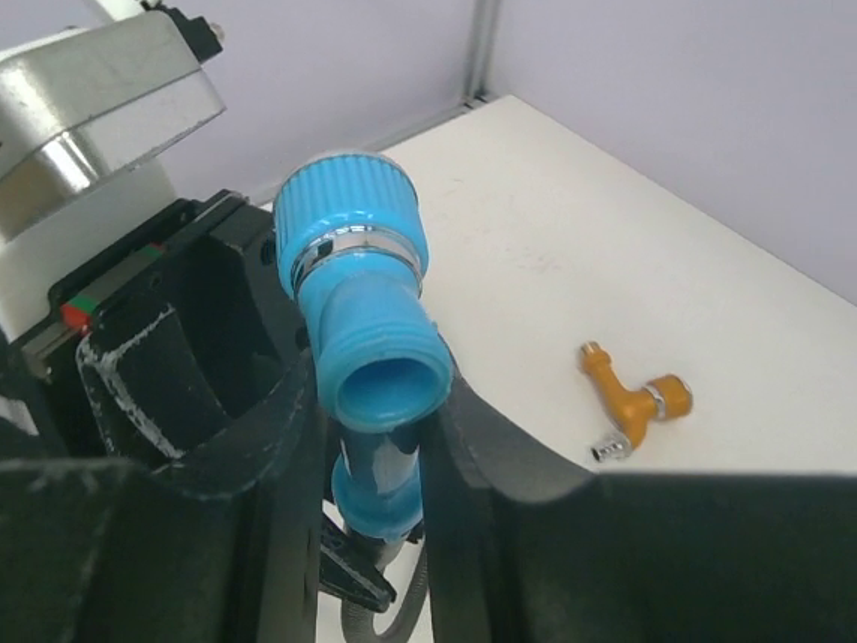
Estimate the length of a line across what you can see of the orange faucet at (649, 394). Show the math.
Real span ≈ 7.4 cm
Edges: (604, 400), (690, 390)
Span in the image = sqrt((690 - 604)^2 + (400 - 390)^2) = 87 px
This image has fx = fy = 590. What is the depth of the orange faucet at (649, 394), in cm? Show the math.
Distance = focal length * real span / span in the image = 590 * 7.4 / 87 = 50.2 cm
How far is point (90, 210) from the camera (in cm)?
13.9
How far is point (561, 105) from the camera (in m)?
0.827
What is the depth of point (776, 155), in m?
0.628
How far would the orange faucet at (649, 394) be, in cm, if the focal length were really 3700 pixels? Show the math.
Distance = focal length * real span / span in the image = 3700 * 7.4 / 87 = 314.7 cm
